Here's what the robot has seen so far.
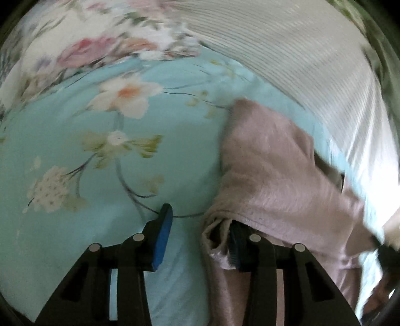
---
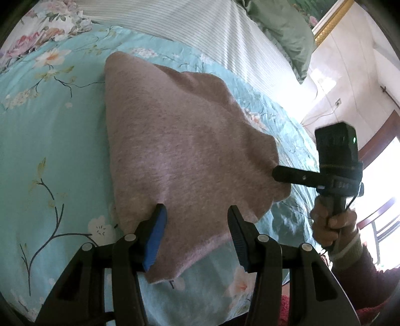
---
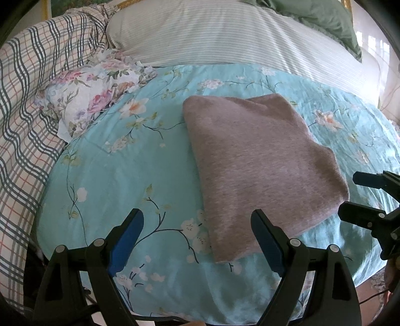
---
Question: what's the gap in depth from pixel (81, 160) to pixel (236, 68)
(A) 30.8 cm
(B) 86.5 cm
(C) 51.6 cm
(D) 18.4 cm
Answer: D

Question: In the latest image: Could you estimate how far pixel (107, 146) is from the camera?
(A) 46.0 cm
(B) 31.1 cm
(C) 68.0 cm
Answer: B

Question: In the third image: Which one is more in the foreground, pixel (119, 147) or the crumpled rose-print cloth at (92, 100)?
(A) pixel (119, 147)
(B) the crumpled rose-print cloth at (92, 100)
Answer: A

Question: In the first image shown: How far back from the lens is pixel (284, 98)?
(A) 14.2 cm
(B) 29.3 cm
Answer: B

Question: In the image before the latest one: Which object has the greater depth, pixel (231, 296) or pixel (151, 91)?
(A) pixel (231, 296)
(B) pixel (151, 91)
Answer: B

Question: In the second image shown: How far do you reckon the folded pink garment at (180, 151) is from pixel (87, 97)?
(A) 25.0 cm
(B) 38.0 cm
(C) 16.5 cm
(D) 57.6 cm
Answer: C

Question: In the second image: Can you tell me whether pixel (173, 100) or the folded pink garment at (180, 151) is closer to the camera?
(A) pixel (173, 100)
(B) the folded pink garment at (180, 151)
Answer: B

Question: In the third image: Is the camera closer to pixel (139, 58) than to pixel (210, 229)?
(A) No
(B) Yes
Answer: A

